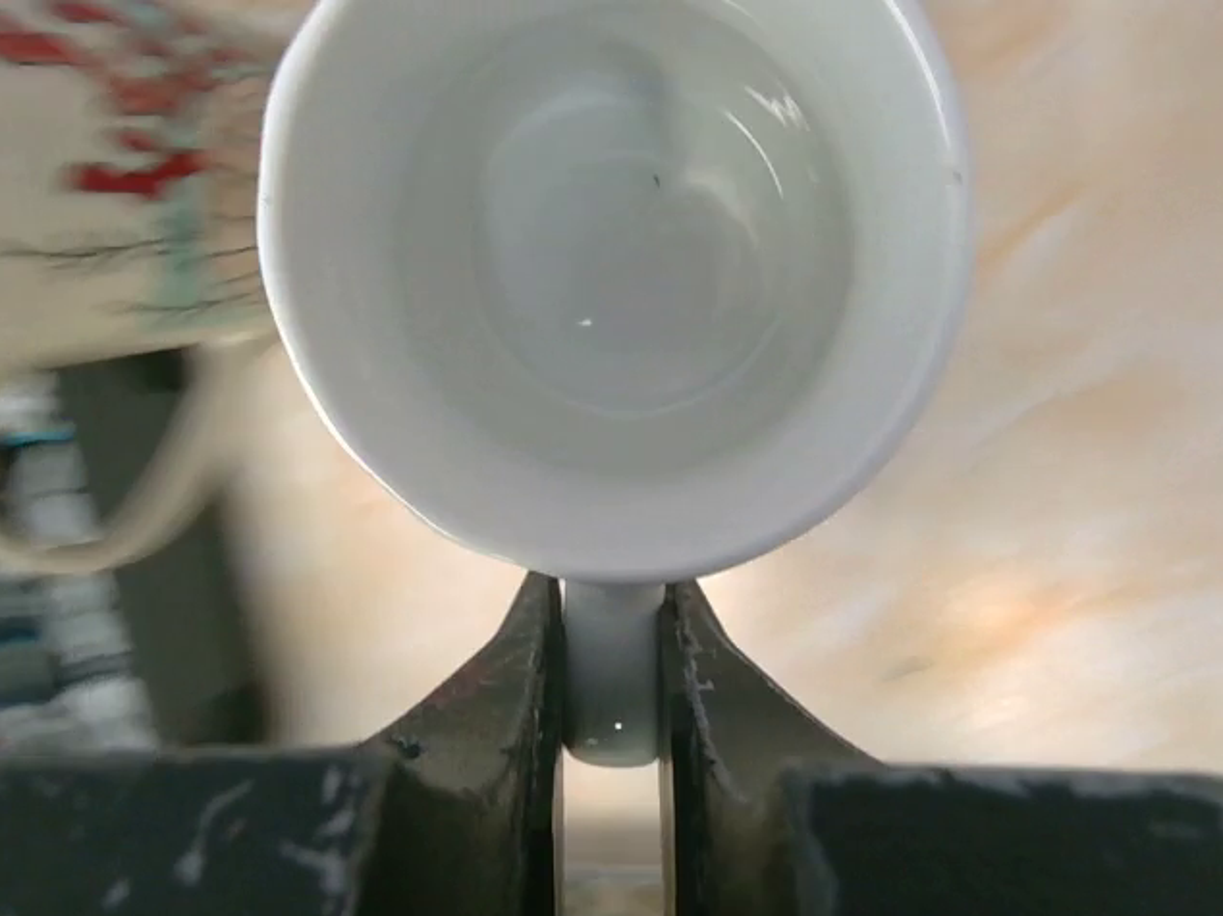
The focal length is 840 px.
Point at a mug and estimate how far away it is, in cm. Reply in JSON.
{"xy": [618, 251], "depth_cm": 14.0}
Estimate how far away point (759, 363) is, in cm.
13.1
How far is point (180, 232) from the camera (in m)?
0.173
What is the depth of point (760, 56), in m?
0.121
